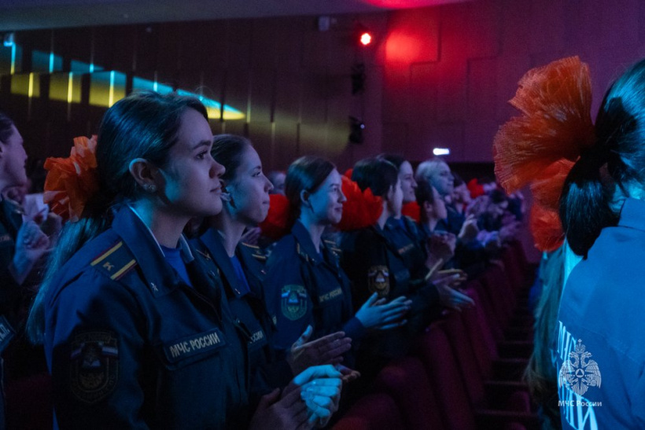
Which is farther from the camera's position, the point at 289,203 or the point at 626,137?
the point at 289,203

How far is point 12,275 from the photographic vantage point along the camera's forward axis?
6.84 ft

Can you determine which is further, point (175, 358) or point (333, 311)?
point (333, 311)

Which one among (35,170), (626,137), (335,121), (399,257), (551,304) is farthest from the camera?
(335,121)

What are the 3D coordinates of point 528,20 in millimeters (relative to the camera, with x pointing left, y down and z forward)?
(-2610, -2455, 7387)

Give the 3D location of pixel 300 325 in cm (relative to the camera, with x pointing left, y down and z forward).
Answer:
(8, 39, 209)

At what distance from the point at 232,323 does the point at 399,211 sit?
2.02 m

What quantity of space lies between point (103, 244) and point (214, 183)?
26cm

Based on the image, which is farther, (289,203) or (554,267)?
(289,203)

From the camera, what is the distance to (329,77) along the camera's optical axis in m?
8.36

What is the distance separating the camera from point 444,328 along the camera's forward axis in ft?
7.61

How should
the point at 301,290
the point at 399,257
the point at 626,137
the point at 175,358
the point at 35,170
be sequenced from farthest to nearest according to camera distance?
1. the point at 35,170
2. the point at 399,257
3. the point at 301,290
4. the point at 175,358
5. the point at 626,137

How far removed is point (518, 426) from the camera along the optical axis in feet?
6.74

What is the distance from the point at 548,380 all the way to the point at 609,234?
36.6 inches

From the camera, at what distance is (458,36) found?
7.81 m

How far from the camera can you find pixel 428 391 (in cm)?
179

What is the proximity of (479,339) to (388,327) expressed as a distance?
692 mm

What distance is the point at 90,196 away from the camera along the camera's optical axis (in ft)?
4.05

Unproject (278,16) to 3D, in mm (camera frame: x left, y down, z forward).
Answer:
(640, -2907, 8570)

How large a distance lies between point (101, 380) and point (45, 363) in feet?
5.07

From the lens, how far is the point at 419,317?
277 centimetres

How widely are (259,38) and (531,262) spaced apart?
498 cm

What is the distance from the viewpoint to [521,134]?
1029mm
